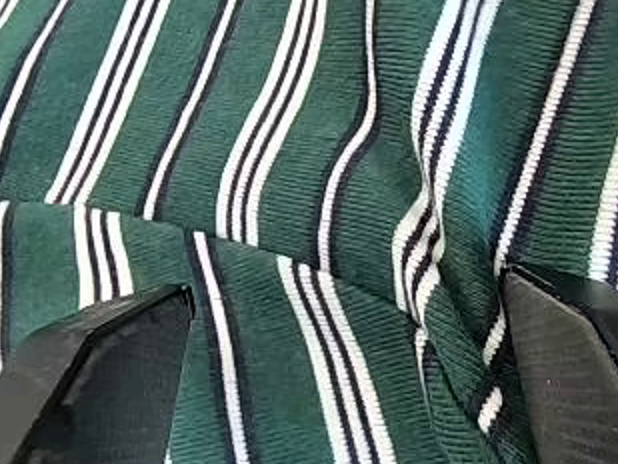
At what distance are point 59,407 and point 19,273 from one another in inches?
2.89

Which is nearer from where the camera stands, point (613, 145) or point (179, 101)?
point (613, 145)

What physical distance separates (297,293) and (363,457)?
0.101ft

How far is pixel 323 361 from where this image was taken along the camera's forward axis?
0.106 meters

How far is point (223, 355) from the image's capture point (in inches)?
4.33

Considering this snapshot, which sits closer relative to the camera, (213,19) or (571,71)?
(571,71)

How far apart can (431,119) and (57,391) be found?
75 mm

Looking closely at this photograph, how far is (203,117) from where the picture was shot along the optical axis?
0.429ft

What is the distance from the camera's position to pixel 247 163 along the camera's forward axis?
0.122m

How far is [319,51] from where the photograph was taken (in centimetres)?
12.3

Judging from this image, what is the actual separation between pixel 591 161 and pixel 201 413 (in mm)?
78

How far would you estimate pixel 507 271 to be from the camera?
9.3 cm

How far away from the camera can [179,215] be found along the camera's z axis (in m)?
0.126

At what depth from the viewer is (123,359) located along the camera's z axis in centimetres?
7.4

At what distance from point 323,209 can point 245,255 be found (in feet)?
0.059

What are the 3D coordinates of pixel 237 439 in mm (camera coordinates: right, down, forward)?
(-13, 37, 105)

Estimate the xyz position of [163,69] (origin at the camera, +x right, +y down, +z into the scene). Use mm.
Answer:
(-33, -37, 139)

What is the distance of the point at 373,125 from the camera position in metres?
0.113

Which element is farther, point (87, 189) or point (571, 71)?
point (87, 189)

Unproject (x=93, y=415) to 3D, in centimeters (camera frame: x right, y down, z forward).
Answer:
(-2.4, 2.1, 6.7)

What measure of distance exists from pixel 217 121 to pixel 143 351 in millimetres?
62
